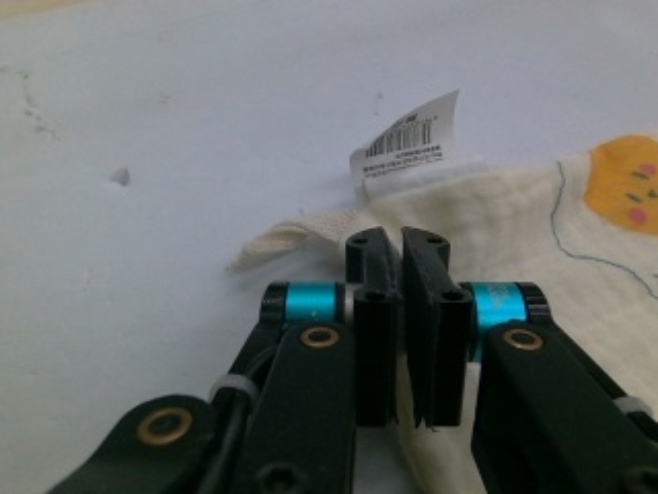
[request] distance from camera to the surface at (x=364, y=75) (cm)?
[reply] 15.6
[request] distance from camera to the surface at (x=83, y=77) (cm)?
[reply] 15.9
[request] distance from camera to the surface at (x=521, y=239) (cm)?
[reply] 12.2
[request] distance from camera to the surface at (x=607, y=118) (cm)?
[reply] 14.5
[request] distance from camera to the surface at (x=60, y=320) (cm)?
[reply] 11.4
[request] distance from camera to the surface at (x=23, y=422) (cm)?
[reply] 10.2
